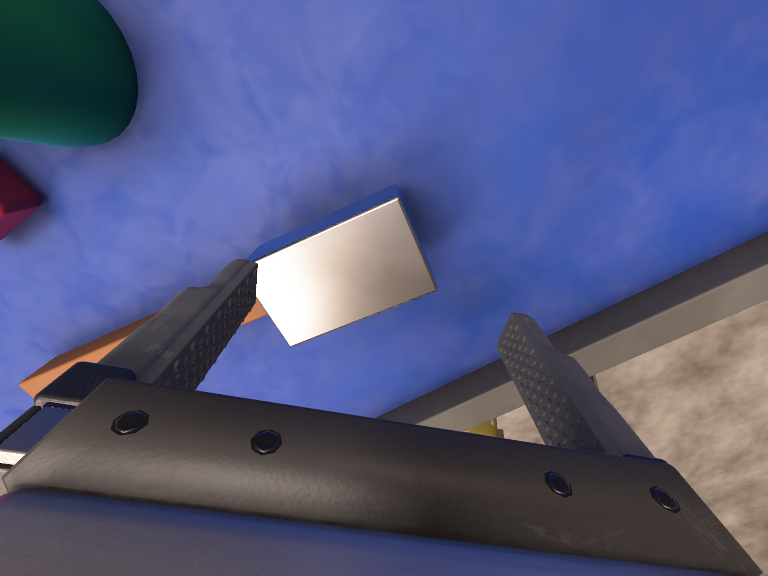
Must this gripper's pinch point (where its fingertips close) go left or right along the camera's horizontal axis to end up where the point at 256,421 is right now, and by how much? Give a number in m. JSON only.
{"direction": "left", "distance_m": 0.022}

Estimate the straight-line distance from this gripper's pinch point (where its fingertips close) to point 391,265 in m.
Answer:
0.046

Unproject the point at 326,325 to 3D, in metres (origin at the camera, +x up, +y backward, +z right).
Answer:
(-0.023, -0.210, -0.035)

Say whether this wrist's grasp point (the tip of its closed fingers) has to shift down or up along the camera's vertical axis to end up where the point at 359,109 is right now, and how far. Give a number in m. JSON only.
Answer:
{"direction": "up", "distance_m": 0.119}

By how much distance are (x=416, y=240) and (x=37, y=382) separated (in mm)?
303

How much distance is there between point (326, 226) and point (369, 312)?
5.7 centimetres

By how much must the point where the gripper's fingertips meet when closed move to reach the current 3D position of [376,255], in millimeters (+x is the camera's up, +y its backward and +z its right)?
(26, -38, -4)

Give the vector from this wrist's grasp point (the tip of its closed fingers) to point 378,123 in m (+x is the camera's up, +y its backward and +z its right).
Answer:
(0.112, -0.063, -0.004)

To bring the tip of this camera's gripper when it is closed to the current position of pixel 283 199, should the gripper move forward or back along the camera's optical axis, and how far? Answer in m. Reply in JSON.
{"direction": "forward", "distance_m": 0.083}

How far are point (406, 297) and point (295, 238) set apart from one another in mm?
72

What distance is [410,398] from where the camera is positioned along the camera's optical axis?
315 mm

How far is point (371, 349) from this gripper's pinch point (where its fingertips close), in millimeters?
145

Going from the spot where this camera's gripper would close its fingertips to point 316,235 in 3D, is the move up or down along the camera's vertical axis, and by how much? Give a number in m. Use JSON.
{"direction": "up", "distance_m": 0.037}

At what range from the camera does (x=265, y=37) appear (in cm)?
19.6

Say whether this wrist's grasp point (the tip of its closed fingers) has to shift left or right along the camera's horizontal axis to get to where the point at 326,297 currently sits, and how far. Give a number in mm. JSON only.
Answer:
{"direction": "left", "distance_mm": 34}

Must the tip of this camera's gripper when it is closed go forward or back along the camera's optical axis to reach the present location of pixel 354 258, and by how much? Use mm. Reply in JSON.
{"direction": "forward", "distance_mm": 38}

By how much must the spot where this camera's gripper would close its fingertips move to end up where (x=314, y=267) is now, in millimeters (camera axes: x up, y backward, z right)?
(20, -40, -39)

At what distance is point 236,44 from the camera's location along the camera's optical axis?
0.197 meters

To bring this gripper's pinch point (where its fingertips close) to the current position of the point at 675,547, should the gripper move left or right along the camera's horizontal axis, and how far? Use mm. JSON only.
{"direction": "right", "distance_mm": 46}

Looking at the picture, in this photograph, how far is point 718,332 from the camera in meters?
1.337
